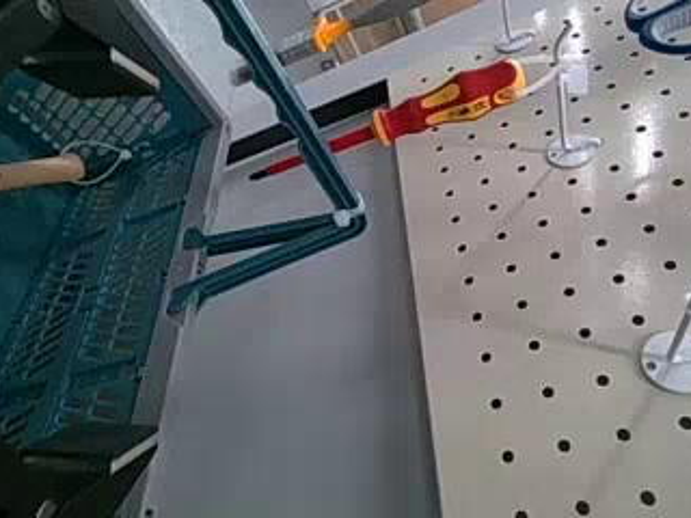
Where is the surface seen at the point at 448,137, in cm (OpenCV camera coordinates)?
(9.2, -10.9, 40.9)

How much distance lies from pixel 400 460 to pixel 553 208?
0.653ft

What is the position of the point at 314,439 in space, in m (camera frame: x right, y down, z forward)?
(-0.021, 0.128, 0.333)

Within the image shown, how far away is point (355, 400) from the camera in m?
0.34

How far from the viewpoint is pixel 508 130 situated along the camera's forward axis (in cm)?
37.9

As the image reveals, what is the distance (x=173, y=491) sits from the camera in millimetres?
362

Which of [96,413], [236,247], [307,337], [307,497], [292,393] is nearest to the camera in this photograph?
[96,413]

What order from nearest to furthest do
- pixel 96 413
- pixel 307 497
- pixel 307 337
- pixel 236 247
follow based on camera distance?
pixel 96 413
pixel 236 247
pixel 307 497
pixel 307 337

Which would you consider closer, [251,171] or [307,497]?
[307,497]

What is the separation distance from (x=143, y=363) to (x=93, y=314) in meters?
0.07

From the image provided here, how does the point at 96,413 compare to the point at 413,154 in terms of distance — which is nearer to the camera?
the point at 96,413

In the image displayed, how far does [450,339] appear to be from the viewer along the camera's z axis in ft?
0.96

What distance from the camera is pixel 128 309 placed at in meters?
0.29

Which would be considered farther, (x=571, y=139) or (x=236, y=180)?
(x=236, y=180)

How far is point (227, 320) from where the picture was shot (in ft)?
1.46

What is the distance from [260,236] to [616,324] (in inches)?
8.28

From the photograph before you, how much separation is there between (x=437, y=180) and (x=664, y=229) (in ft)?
0.56

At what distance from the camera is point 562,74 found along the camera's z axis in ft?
0.93

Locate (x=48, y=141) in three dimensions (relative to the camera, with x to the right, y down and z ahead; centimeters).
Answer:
(-22.4, -9.0, 37.2)

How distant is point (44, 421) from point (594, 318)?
0.31 meters

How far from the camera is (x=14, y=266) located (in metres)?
0.35

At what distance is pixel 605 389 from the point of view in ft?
0.77

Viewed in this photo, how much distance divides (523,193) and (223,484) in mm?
306
